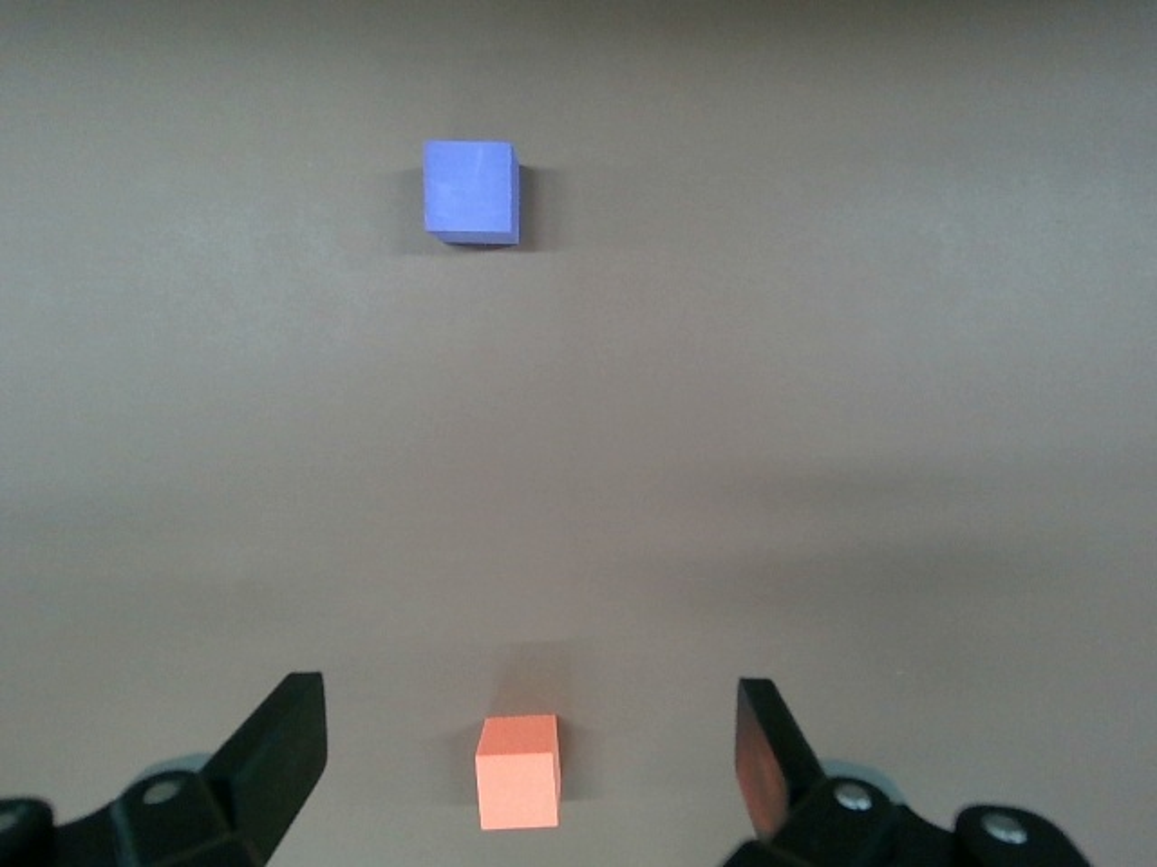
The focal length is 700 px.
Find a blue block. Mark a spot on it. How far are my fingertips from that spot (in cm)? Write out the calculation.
Where the fingertips would meet: at (537, 690), depth ≈ 16.4 cm
Blue block: at (472, 176), depth ≈ 47.3 cm
Forward = object depth − fingertip depth = 47.3 − 16.4 = 30.9 cm
Right of the fingertips ≈ -6.4 cm
Down from the fingertips ≈ -23.6 cm
Total distance = √(forward² + right² + down²) = √(30.9² + (-6.4)² + (-23.6)²) = 39.4 cm
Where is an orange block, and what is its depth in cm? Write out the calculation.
Location: (516, 759)
Edge pixels: (476, 774), (559, 770)
Size in pixels = √((559 − 476)² + (774 − 770)²) = 83 px
Actual size ≈ 6.5 cm
Depth = focal length × actual size / size in pixels = 700 × 6.5 / 83 = 54.8 cm
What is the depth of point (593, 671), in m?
0.59
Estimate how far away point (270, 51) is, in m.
0.52
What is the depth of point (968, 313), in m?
0.55
